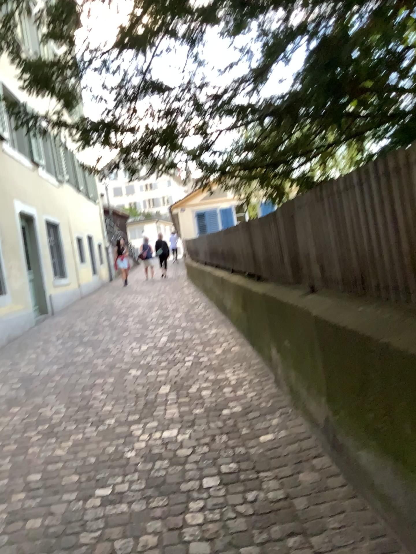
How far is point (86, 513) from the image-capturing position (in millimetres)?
2309

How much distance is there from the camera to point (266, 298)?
374 centimetres

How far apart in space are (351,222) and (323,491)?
1.34 meters

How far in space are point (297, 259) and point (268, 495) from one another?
1482 mm

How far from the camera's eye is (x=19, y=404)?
12.9 ft

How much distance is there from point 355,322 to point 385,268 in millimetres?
278

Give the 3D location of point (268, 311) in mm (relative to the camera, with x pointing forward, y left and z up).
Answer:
(3707, -496, -328)

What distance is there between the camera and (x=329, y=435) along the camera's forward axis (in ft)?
8.27

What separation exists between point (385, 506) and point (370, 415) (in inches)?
14.8

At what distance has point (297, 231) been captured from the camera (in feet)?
10.1

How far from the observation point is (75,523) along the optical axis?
2.20 metres

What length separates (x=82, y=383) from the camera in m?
4.23

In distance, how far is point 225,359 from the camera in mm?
4500

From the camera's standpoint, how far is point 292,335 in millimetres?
3053

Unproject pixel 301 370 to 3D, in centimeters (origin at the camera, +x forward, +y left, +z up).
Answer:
(294, -60, -63)

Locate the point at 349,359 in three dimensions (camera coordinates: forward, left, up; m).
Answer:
(2.12, -0.65, -0.41)
